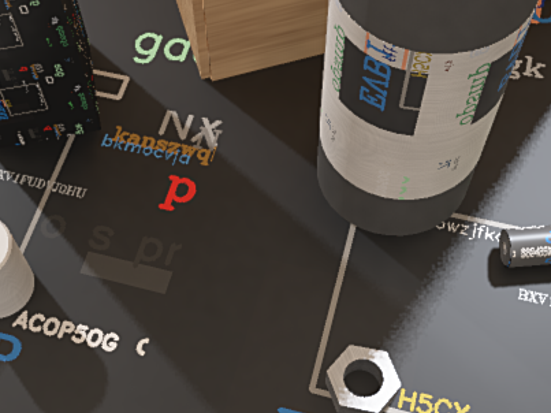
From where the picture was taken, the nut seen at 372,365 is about 44 cm away.
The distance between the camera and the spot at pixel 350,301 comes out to 47 cm.
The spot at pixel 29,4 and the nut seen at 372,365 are 25 cm apart.
